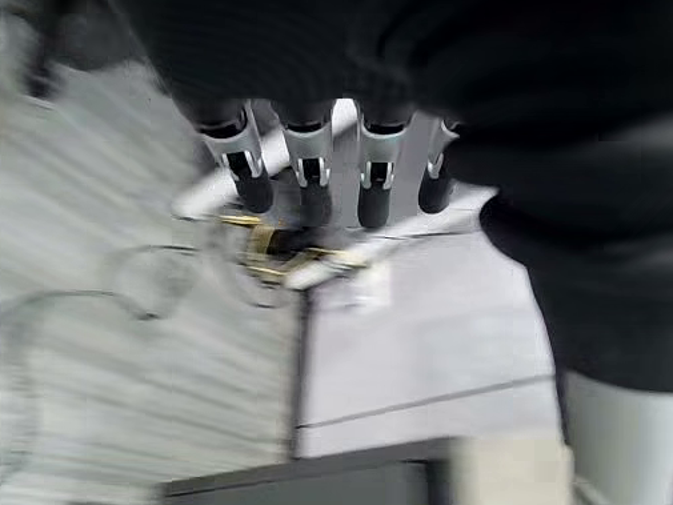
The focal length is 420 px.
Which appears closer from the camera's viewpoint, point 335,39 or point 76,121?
point 335,39

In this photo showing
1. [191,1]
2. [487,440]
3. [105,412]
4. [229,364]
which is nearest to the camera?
[191,1]

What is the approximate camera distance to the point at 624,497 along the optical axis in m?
0.094

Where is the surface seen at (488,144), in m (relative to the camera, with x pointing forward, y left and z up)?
(0.065, -0.024, 0.017)

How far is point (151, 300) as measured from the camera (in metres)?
0.793

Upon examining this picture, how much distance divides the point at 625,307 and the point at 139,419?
0.784 metres

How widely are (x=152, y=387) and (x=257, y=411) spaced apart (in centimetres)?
25.5

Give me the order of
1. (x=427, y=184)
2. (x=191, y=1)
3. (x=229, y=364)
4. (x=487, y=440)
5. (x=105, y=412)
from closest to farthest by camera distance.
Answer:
(x=191, y=1) → (x=427, y=184) → (x=487, y=440) → (x=105, y=412) → (x=229, y=364)

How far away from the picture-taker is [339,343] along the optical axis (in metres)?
1.003

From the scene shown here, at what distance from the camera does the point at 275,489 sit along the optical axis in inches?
15.21

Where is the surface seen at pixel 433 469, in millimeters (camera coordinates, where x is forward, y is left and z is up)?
(315, -76, -170)

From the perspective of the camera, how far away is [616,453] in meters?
0.084

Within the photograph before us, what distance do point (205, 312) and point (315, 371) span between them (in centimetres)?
29.9

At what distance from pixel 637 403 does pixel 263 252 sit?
1.020 metres

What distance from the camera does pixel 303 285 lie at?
1120mm

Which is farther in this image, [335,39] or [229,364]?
[229,364]

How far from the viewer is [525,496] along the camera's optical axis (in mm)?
271

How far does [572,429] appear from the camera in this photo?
0.092 metres

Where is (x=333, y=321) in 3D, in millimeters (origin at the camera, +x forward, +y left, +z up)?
(1051, 8, -179)

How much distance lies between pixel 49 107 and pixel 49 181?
14.7 centimetres

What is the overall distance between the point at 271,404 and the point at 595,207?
3.188 ft

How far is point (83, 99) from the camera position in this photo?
0.824 m

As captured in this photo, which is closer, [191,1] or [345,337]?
[191,1]
